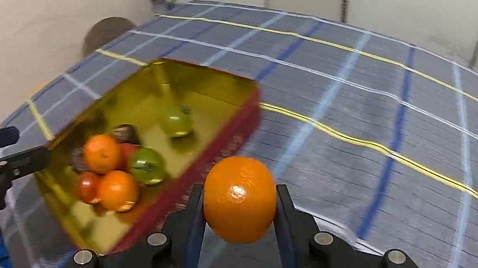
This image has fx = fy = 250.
the orange fruit near 239,186 to the smooth orange near 101,153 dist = 168 millimetres
distance camera to the orange fruit near 239,186 = 99 millimetres
the orange fruit near 239,186 span across = 31 millimetres
